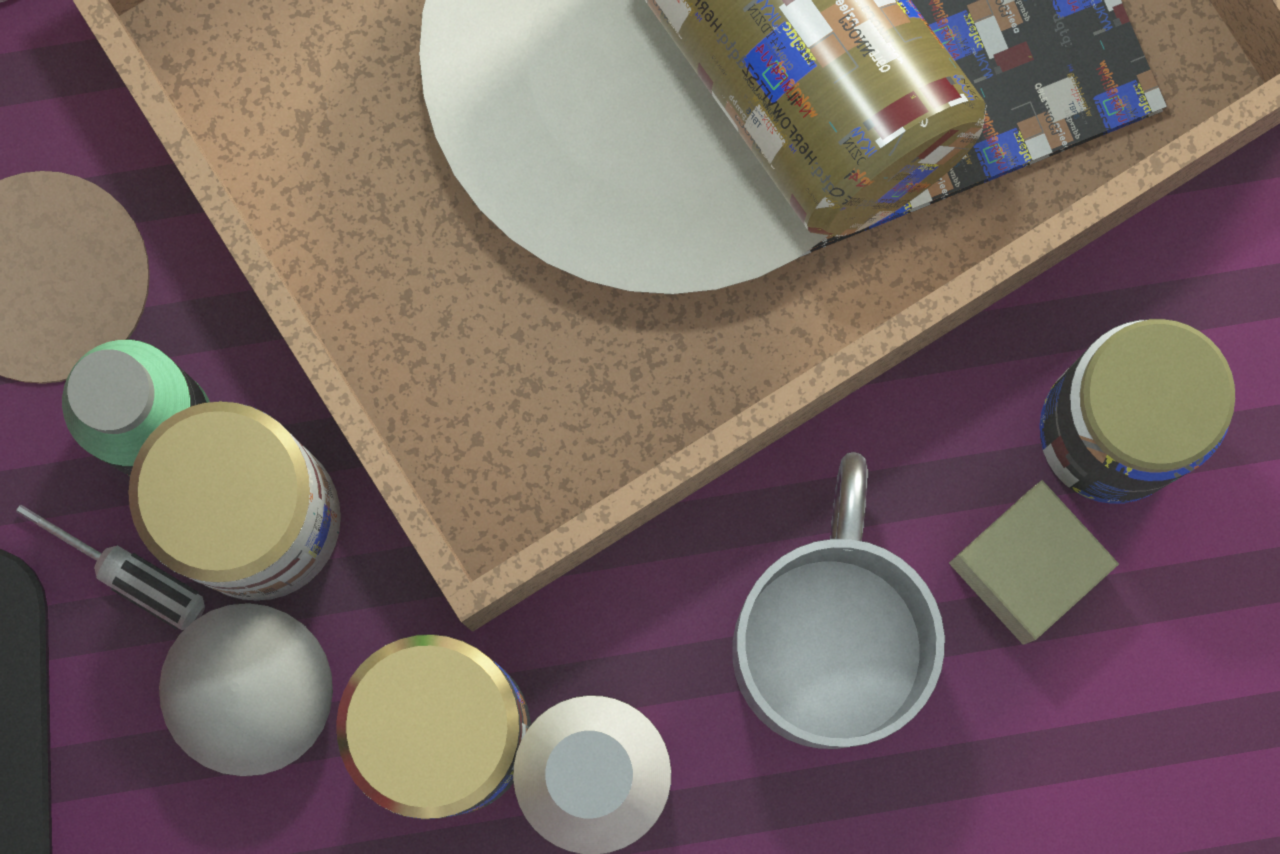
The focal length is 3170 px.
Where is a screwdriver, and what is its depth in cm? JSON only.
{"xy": [136, 579], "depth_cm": 125.3}
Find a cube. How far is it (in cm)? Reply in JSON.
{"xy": [1033, 563], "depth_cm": 122.4}
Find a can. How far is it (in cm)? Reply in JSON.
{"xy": [431, 727], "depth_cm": 114.1}
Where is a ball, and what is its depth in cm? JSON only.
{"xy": [245, 689], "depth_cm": 119.8}
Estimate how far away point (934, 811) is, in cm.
125.8
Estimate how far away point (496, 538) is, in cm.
126.8
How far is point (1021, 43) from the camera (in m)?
1.279
